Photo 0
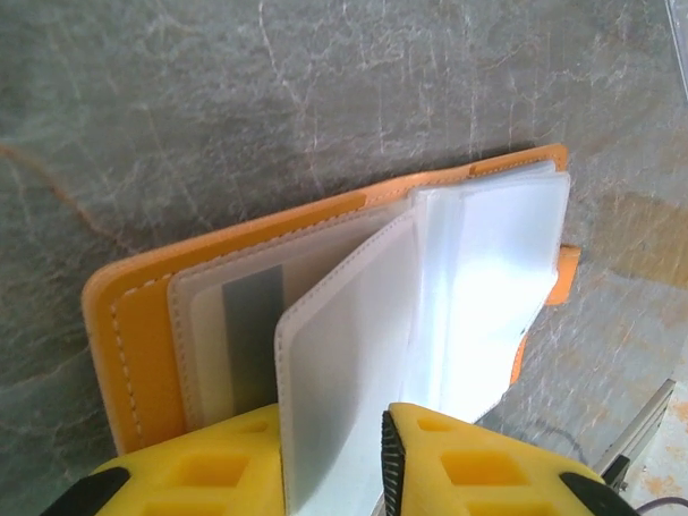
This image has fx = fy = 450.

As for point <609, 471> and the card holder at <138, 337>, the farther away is point <609, 471>.
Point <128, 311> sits 6.6 centimetres from the camera.
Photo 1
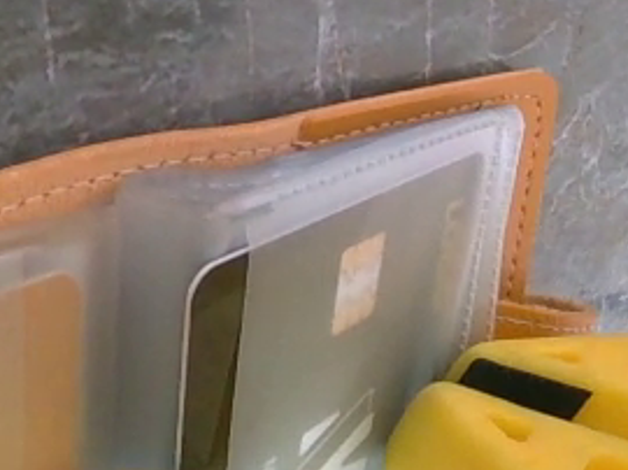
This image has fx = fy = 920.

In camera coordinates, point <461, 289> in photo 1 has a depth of 13.2 centimetres.
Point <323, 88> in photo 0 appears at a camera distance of 9.0 centimetres.
